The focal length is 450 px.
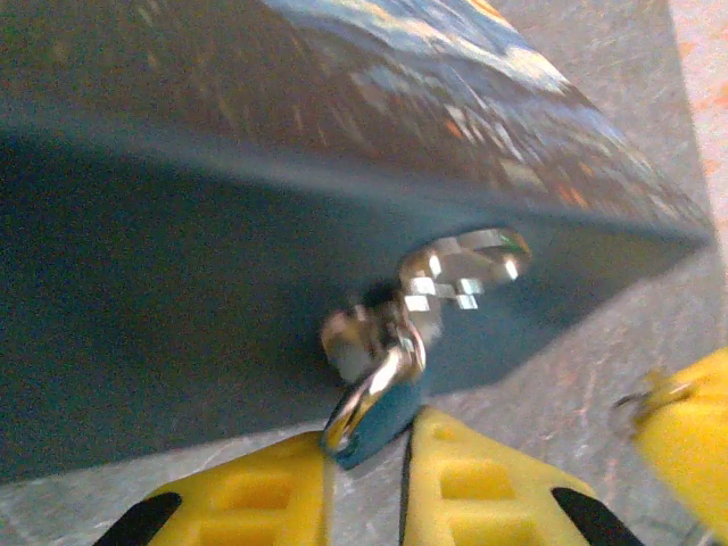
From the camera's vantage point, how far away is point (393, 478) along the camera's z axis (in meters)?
0.198

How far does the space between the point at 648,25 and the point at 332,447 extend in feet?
1.818

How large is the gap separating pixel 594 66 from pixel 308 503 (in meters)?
0.413

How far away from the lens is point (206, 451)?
15.4cm

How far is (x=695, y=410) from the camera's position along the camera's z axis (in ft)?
0.338

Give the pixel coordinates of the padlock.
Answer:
[386,415]

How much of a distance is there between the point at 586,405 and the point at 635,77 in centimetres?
31.1

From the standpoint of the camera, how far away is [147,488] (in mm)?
141

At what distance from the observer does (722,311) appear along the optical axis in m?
0.469

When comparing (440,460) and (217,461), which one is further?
(217,461)

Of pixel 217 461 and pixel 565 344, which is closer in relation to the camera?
pixel 217 461

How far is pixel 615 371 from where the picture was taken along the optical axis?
323 millimetres

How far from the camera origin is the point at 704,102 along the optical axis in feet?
1.723

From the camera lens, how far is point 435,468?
2.75 inches

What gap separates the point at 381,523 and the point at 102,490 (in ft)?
0.368

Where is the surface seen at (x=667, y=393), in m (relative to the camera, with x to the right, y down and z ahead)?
(0.076, 0.029, 0.109)

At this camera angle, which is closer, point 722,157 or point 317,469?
point 317,469

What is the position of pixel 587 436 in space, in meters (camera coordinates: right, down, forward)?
(0.150, 0.106, 0.291)

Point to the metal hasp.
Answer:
(461, 265)
